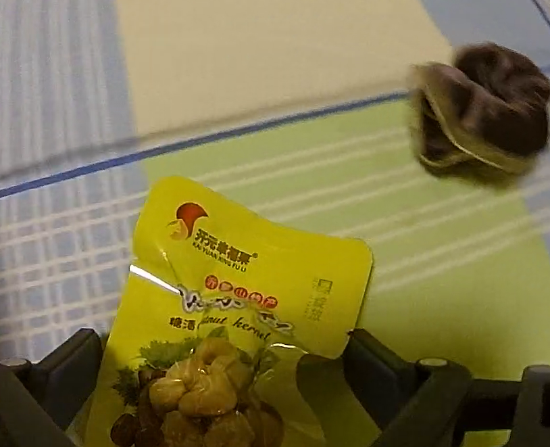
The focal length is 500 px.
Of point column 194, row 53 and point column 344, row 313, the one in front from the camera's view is point column 344, row 313.
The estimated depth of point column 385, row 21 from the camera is 8.7 in.
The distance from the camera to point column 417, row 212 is 7.4 in.
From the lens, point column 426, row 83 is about 6.9 in away.
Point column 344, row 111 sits 7.9 in from the camera.
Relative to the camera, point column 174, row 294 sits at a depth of 6.1 in.
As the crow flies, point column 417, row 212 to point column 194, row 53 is 4.4 in.
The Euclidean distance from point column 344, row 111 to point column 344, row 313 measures 3.3 in.
